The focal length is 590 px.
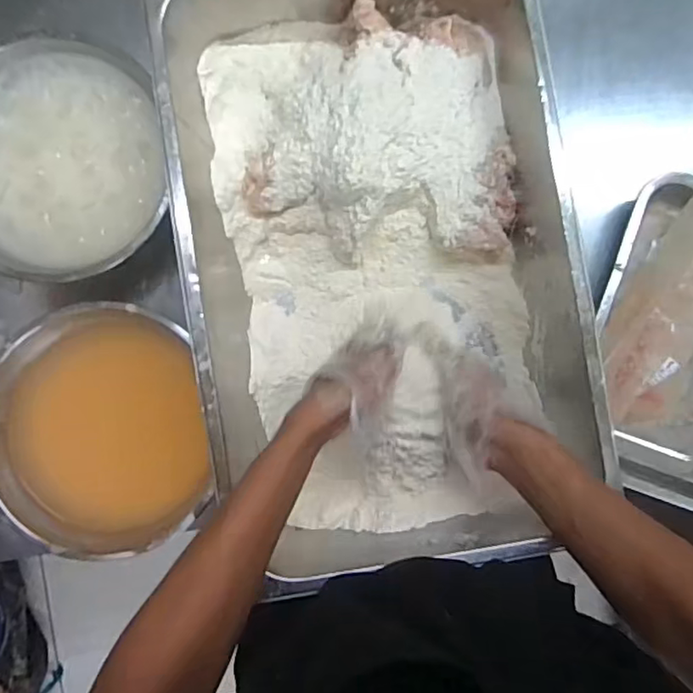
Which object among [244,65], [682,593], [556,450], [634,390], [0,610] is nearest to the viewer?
[682,593]

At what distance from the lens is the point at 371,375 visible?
0.476 meters

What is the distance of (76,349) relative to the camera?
570 millimetres

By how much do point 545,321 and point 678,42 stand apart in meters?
0.358

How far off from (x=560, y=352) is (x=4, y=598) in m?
1.284

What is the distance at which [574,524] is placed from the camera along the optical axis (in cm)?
43.8

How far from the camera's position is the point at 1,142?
59.4 cm

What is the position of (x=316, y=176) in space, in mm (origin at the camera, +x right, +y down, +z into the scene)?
(-27, -159, 556)

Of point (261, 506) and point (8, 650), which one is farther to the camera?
point (8, 650)

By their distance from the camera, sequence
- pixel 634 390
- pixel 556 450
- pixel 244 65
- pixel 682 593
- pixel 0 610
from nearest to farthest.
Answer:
1. pixel 682 593
2. pixel 556 450
3. pixel 634 390
4. pixel 244 65
5. pixel 0 610

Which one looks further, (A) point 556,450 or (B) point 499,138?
(B) point 499,138

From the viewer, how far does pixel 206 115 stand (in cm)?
59.1

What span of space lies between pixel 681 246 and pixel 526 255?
13.6 cm

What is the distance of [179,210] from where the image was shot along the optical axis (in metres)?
0.500

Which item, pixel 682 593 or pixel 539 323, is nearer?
pixel 682 593

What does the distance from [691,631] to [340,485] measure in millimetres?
331

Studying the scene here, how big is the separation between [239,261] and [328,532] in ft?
0.932

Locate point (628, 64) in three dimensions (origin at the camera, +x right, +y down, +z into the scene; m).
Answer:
(0.310, -0.309, 0.637)

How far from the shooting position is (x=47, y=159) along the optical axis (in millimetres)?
594

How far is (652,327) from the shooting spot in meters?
0.518

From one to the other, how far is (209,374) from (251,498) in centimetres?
11.6

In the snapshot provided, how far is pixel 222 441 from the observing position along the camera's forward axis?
0.488 meters

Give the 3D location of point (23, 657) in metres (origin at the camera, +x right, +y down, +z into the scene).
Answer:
(-0.682, 0.660, 1.289)
